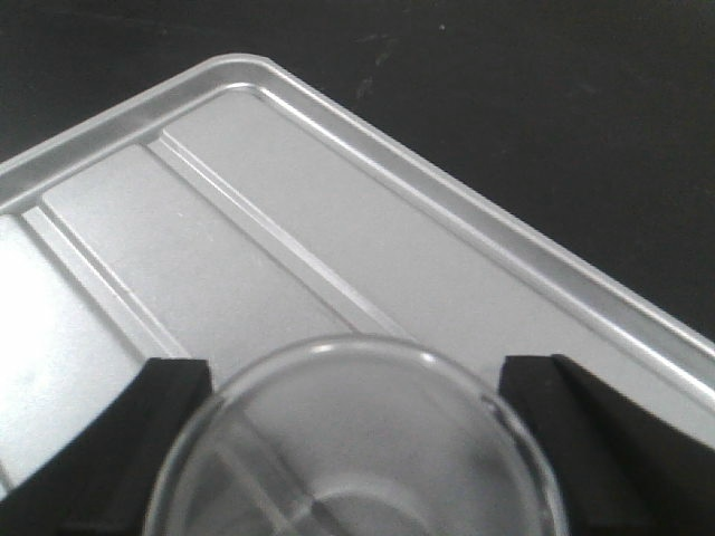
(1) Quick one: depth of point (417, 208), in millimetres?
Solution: 174mm
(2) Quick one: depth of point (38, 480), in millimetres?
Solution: 76mm
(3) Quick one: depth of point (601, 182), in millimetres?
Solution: 187mm
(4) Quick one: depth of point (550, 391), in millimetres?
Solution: 101mm
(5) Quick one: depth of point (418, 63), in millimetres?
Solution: 229mm
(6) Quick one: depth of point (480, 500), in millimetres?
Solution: 117mm
